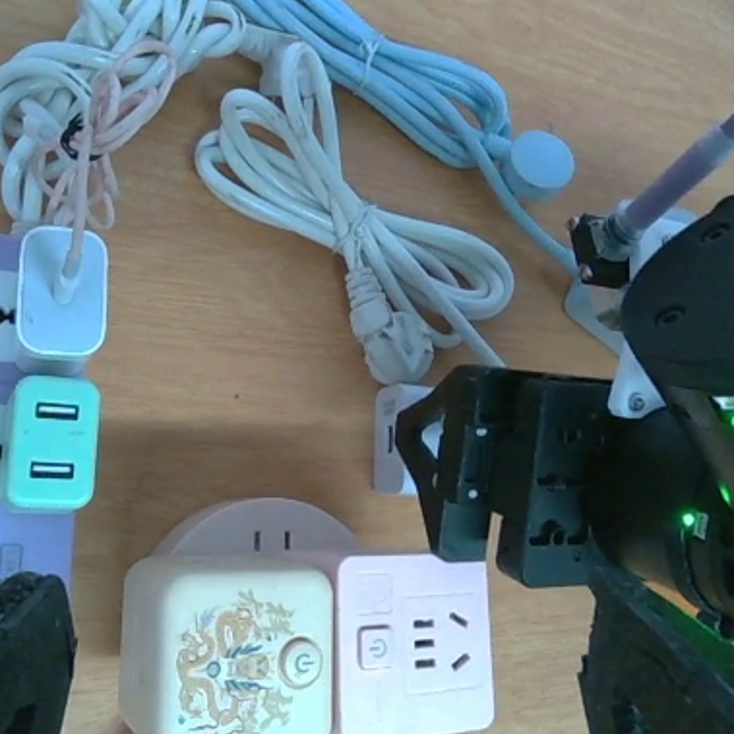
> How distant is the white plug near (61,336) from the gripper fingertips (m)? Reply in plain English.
About 0.171 meters.
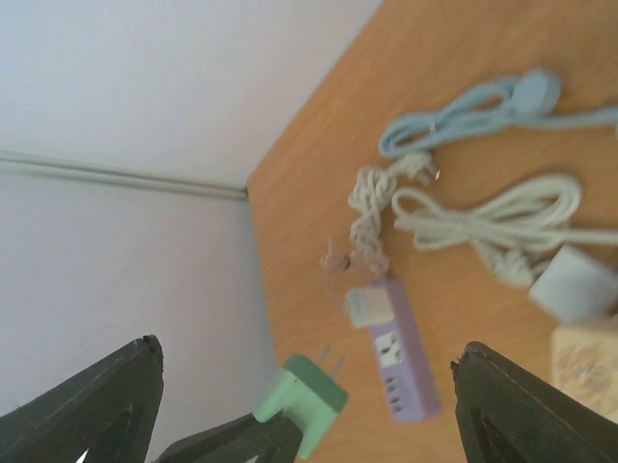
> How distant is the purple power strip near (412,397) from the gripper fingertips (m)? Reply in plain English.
About 0.361 meters.
